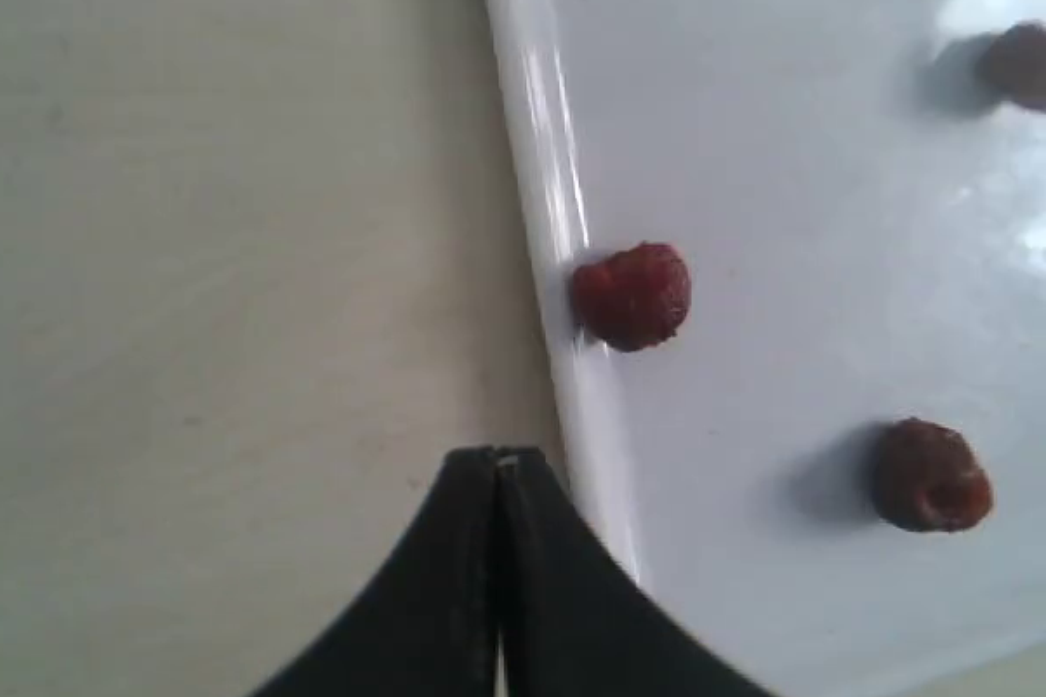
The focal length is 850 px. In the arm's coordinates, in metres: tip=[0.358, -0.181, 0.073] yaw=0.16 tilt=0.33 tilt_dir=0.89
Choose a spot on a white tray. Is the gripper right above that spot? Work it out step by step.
White tray: at (735, 80)
Where the gripper would land: (397, 362)
Gap right in the image ≈ 0.091 m
Gap up in the image ≈ 0.070 m
Image right, in the arm's axes = (cos(yaw), sin(yaw)) = (cos(0.16), sin(0.16)) = (0.987, 0.159)
Image up, in the arm's axes = (-sin(yaw), cos(yaw)) = (-0.159, 0.987)
Move = gap right × image right + gap up × image up = 0.091 × (0.987, 0.159) + 0.070 × (-0.159, 0.987) = (0.079, 0.084) m
Goal = tip + move = (0.358, -0.181) + (0.079, 0.084) = (0.437, -0.097) m
Distance to move = √(0.079² + 0.084²) = 0.115 m
Lined up (within 0.02 m)? 0.115 ≥ 0.02, so no
